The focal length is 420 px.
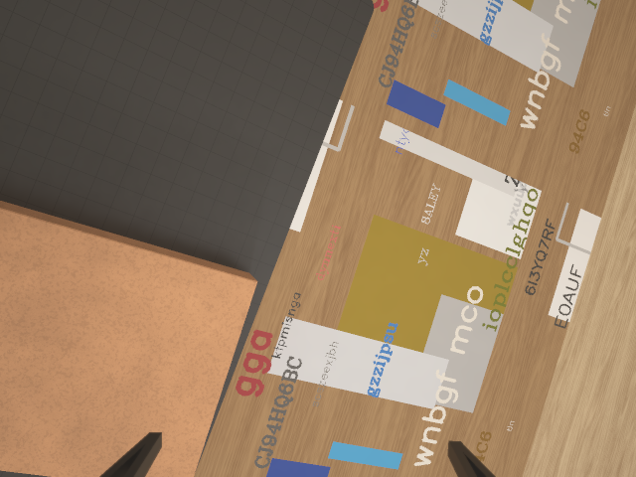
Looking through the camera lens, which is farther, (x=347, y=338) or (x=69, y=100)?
(x=347, y=338)

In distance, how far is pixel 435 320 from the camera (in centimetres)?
42.8

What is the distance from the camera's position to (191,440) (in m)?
0.32

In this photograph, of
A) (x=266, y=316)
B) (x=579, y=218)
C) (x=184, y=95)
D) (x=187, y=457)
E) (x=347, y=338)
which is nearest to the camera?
(x=187, y=457)

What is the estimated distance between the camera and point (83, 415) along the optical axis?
0.29 meters

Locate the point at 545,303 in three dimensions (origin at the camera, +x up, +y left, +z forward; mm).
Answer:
(-73, -253, 468)

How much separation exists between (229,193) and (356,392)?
8.82 inches

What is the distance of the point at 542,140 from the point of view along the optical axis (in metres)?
0.45

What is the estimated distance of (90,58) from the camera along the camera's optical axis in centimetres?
32.1

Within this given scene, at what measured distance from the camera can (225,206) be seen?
358 mm

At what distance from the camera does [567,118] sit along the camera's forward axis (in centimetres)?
46.0

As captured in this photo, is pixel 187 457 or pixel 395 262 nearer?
pixel 187 457

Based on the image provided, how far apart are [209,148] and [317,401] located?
250mm

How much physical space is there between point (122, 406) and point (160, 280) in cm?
9.4

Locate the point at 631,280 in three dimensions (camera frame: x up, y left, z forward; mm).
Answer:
(-165, -1224, 1641)

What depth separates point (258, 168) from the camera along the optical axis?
0.36 m

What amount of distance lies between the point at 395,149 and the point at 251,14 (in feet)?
0.57

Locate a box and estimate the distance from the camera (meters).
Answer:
[108,347], 0.296 meters
